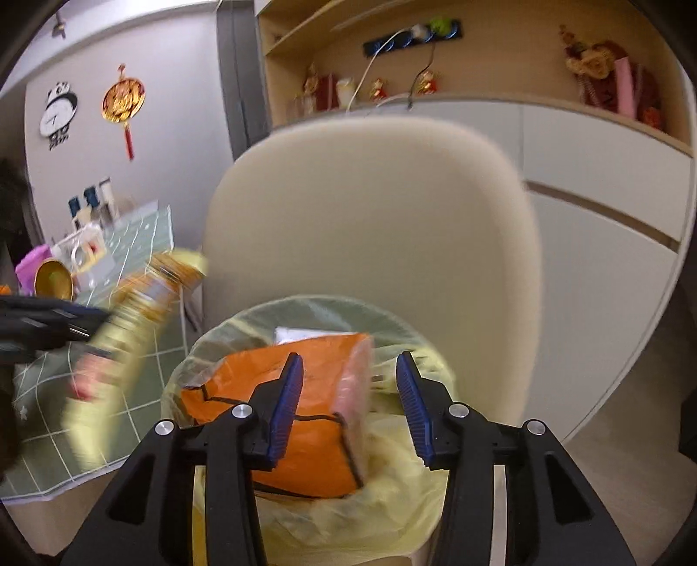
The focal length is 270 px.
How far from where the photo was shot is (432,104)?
533 mm

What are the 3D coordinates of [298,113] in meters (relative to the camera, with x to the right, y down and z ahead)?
(-0.266, -0.938, 1.166)

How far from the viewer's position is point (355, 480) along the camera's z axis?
0.12 meters

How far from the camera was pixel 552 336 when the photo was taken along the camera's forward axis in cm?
53.7

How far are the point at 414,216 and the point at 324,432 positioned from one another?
173 millimetres

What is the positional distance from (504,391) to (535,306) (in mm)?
75

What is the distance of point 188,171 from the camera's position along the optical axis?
1696 millimetres

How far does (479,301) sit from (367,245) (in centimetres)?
10.8

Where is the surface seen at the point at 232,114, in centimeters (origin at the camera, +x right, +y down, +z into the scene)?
(-85.7, -131.5, 153.4)

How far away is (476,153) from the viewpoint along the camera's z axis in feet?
0.57

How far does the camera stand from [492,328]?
18.6cm

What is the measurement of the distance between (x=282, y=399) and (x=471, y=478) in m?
0.07

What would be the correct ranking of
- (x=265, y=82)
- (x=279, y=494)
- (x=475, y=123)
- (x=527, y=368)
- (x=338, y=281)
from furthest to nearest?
(x=265, y=82), (x=475, y=123), (x=338, y=281), (x=527, y=368), (x=279, y=494)

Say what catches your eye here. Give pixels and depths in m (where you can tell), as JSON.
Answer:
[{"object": "gold cup", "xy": [53, 283]}, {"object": "bin", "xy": [305, 305], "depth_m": 0.270}]

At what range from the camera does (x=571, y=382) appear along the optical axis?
0.52m

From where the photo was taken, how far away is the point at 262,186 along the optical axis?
27.1cm

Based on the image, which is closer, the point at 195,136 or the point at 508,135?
the point at 508,135

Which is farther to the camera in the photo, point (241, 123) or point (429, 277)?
point (241, 123)
